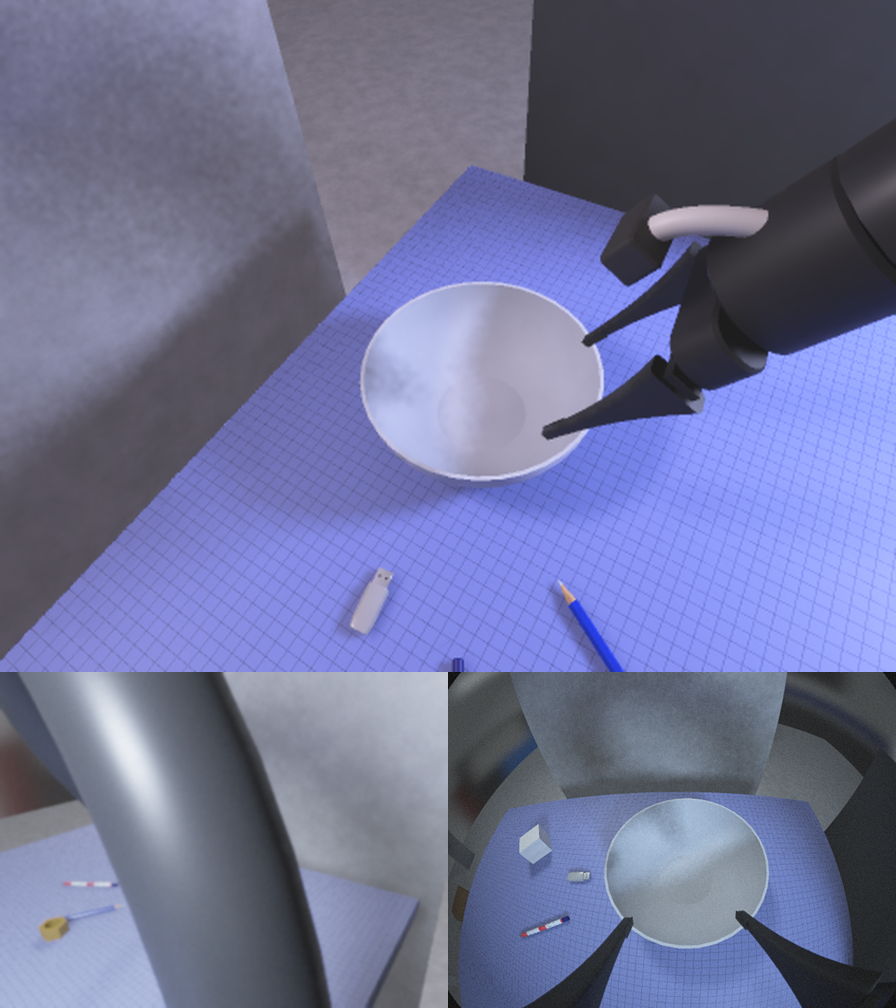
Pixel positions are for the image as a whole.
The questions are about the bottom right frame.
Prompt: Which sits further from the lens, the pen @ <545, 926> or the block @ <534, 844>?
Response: The block is further.

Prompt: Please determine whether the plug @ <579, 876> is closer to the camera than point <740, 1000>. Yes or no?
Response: No.

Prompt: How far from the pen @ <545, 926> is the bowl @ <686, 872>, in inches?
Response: It's about 9.9 inches.

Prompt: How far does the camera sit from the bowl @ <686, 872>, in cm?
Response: That's 24.6 centimetres.

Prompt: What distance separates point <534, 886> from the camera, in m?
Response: The depth is 0.242 metres.

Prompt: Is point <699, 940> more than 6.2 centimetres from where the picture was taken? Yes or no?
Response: Yes.

